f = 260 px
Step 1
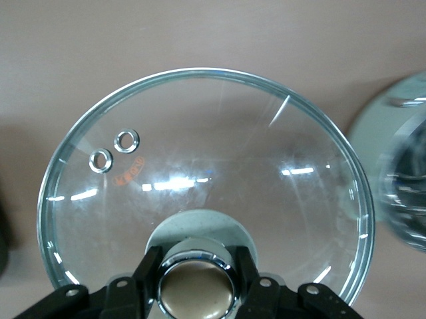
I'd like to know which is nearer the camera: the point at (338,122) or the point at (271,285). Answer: the point at (271,285)
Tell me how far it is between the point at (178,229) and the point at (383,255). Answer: ~489mm
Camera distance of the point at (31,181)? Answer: ~533mm
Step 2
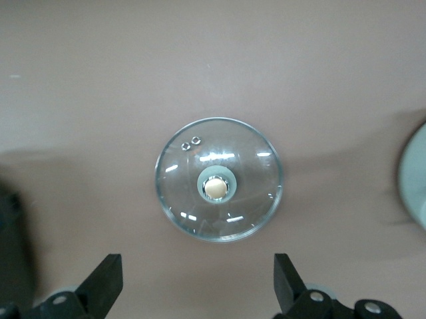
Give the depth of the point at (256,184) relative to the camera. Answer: ~465mm
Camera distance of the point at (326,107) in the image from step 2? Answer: ~439mm
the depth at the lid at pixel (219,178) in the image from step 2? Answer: ~448mm
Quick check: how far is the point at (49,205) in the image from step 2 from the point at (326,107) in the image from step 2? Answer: ~549mm
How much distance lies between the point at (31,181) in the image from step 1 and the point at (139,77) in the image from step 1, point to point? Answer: ~330mm
